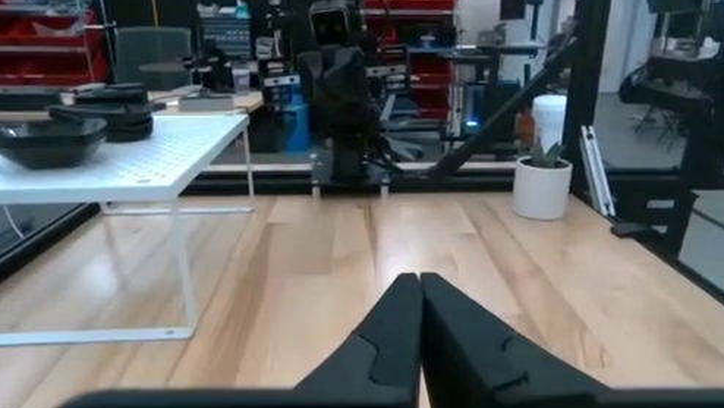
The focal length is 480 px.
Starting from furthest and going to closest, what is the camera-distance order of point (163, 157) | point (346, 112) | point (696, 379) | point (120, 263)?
point (346, 112) → point (120, 263) → point (163, 157) → point (696, 379)

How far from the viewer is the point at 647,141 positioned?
743 mm

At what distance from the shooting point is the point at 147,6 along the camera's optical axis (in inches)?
152.62

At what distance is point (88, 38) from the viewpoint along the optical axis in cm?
364.9

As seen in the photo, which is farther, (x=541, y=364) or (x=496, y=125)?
(x=496, y=125)

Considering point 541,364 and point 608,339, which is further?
point 608,339

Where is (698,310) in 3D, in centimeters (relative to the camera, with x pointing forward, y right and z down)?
(43.7, 32.3, 10.2)

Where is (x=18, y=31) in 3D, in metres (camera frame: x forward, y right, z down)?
(3.651, -2.575, -1.290)

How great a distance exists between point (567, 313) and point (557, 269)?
91 millimetres

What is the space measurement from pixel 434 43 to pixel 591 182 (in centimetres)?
330.4

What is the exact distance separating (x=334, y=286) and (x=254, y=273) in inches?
3.70

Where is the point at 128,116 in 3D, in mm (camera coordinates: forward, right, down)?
(490, -237, -88)

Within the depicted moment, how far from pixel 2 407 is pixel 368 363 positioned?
1.258ft

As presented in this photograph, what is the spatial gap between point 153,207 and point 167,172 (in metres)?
0.359

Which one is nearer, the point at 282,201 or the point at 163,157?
the point at 163,157

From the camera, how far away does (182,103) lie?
6.298ft

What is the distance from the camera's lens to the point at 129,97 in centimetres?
54.6

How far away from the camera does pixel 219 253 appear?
56.3 cm

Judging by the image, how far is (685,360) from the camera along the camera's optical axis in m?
0.367

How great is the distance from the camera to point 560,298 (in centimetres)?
45.8

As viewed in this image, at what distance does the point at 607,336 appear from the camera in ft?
1.305

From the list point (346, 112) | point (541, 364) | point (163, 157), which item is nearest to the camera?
point (541, 364)

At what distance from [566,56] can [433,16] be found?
10.703ft
